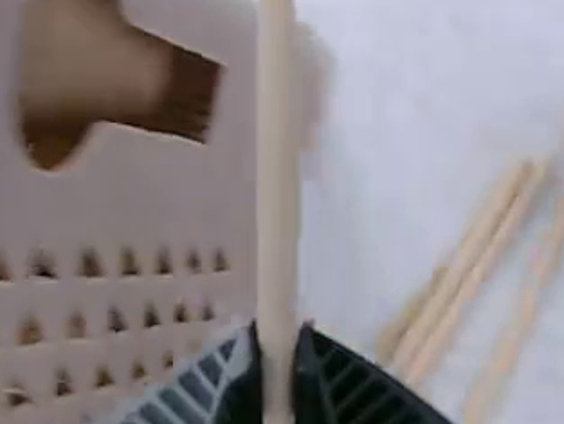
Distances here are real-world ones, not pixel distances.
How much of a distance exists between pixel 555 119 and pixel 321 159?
7.8 cm

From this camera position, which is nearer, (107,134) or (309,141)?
(107,134)

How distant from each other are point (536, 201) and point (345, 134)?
6.7 centimetres

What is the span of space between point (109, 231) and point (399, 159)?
103mm

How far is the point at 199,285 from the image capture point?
25.0 cm

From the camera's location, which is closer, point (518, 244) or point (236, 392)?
point (236, 392)

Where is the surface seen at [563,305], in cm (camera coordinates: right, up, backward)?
(8.5, -2.8, -24.2)

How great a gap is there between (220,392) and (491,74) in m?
0.172

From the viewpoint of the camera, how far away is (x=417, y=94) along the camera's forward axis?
0.863 feet

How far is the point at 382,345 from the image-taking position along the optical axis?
26.9cm

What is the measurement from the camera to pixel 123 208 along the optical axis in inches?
8.26

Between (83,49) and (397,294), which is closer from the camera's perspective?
(83,49)

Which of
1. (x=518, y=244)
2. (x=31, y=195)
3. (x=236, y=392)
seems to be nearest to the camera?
(x=236, y=392)

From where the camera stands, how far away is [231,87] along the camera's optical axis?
0.785ft

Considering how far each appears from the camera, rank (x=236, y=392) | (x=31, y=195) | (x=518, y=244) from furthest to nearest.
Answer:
1. (x=518, y=244)
2. (x=31, y=195)
3. (x=236, y=392)

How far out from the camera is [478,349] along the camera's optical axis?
0.833 feet

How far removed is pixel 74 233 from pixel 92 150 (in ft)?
0.066

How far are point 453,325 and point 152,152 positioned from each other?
0.366 ft

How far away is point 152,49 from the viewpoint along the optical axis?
0.206 m

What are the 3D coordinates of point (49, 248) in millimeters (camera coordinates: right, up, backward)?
(-53, -8, -190)

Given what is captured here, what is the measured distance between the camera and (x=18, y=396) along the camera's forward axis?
198 mm

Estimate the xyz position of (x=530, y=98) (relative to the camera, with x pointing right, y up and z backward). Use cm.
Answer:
(7.6, 3.5, -24.7)

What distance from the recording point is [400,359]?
26.6 cm
